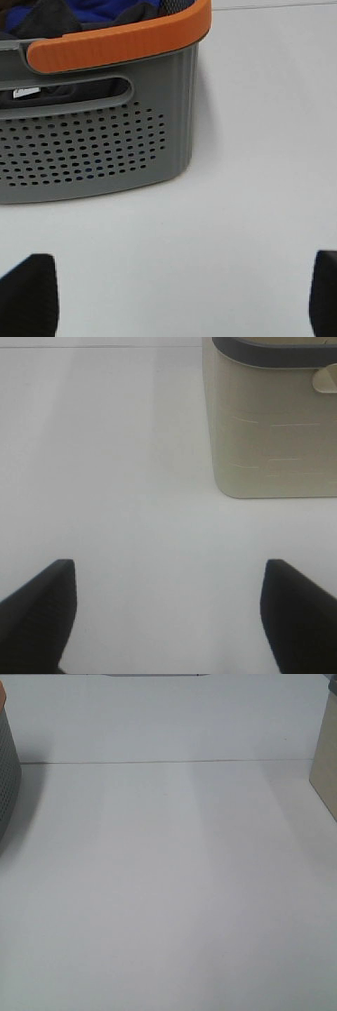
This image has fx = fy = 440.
From the tips of the fingers, how far is it to the grey perforated basket at 77,141? (Unit: millimetres) Roughly is fine. Answer: about 287 mm
Tell me how far the end effector's fingertips are from the dark charcoal cloth at 47,16. (Unit: millimetres) Roughly is fine. Answer: about 427 mm
